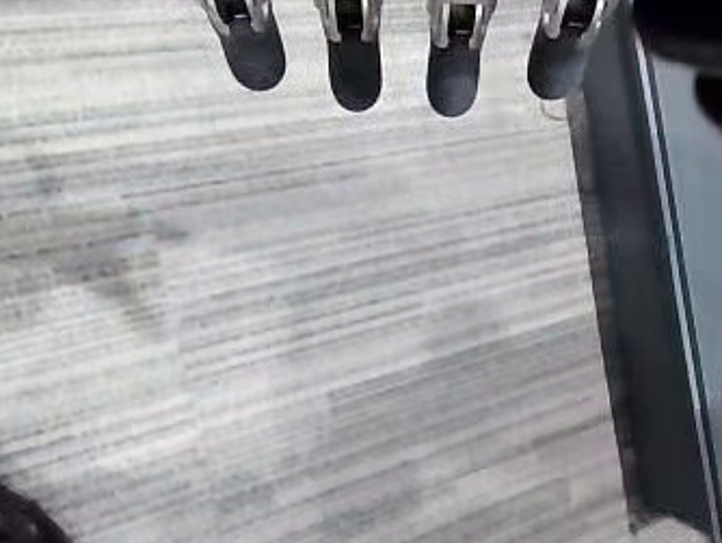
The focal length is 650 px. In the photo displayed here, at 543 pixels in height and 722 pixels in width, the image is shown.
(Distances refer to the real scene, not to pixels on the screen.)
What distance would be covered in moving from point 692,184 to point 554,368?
248 millimetres

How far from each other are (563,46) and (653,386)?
64.6 cm

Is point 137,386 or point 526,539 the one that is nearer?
point 137,386

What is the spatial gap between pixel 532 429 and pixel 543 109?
0.355m

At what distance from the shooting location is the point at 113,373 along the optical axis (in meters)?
0.590

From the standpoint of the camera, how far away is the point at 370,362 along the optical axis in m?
0.658

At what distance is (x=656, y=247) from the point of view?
2.075 ft

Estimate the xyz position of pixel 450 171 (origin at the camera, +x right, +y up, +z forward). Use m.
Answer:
(0.095, 0.104, 0.675)

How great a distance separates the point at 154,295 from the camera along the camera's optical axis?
0.596 metres

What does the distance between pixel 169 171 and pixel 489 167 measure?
31.9 centimetres

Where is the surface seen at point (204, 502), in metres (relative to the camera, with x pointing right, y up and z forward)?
(-0.139, -0.208, 0.618)

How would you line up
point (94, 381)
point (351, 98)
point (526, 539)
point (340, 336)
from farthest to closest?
1. point (526, 539)
2. point (340, 336)
3. point (94, 381)
4. point (351, 98)

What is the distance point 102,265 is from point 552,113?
478 millimetres

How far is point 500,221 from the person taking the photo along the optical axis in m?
0.696

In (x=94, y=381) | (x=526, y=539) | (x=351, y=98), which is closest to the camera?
(x=351, y=98)

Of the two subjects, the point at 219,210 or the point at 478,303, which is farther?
the point at 478,303

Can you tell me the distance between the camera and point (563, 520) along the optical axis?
733 mm

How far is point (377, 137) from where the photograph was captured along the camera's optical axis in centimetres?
65.0

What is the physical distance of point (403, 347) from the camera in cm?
66.8

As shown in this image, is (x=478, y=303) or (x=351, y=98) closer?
(x=351, y=98)

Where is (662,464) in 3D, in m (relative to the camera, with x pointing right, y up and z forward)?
(0.339, -0.216, 0.713)

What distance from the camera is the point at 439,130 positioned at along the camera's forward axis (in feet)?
2.195

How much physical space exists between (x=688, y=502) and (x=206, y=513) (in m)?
0.492
